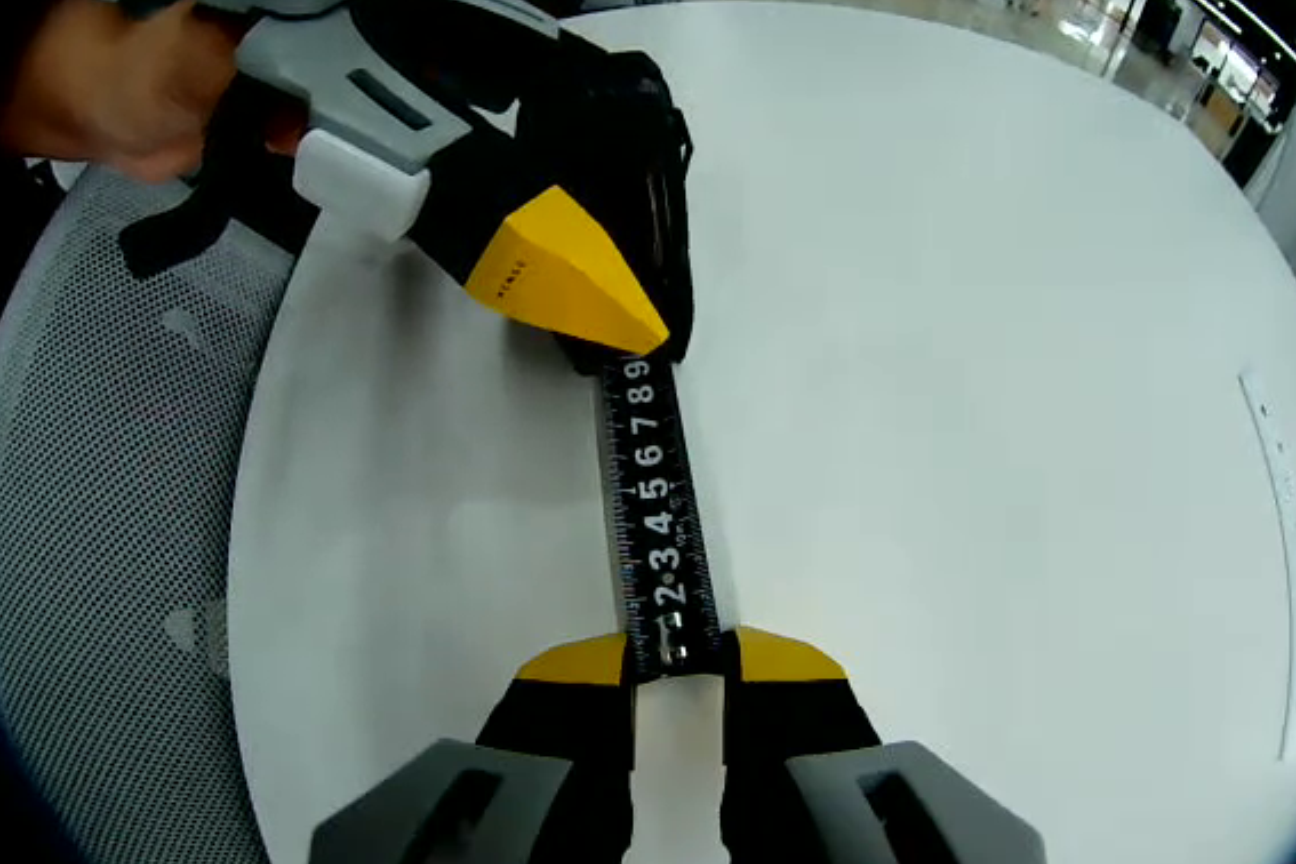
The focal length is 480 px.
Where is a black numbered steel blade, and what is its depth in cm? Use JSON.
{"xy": [673, 634], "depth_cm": 10.5}
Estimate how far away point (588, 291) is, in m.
0.111
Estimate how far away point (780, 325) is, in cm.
16.4
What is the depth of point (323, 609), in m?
0.124
